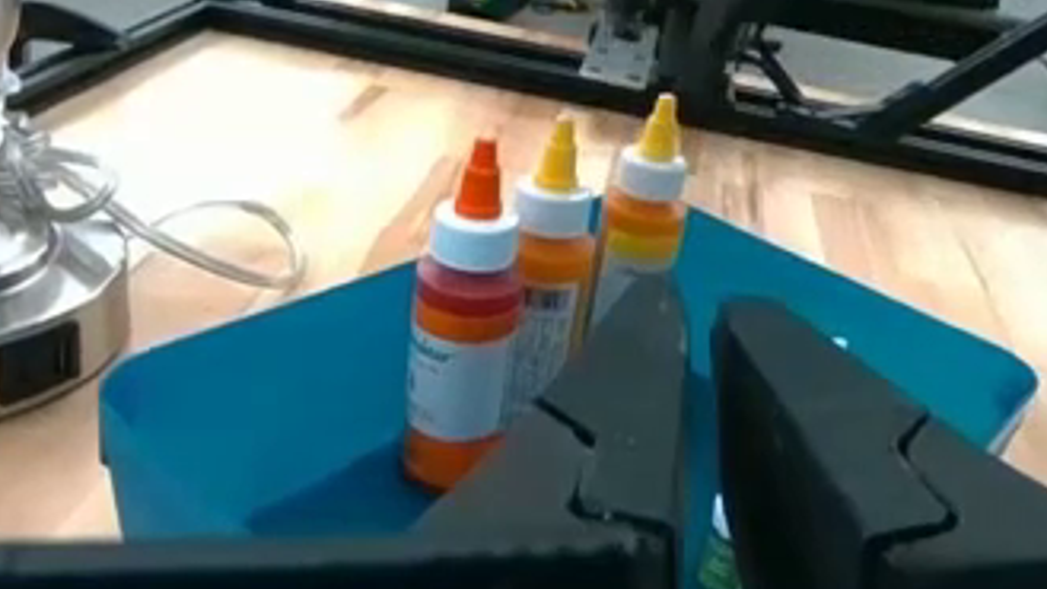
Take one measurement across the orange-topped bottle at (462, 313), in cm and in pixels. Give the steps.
Physical size ≈ 3.4 cm
Edges: (413, 309), (518, 319)
Size in pixels = √((518 − 413)² + (319 − 309)²) = 105 px
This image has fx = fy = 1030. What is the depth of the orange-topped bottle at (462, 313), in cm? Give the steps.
Depth = focal length × physical size ÷ size in pixels = 1030 × 3.4 ÷ 105 = 33.4 cm
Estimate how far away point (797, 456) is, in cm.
7.5
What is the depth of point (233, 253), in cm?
55.5
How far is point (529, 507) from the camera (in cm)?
6.1
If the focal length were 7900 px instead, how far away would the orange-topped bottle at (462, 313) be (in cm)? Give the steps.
Depth = focal length × physical size ÷ size in pixels = 7900 × 3.4 ÷ 105 = 255.8 cm
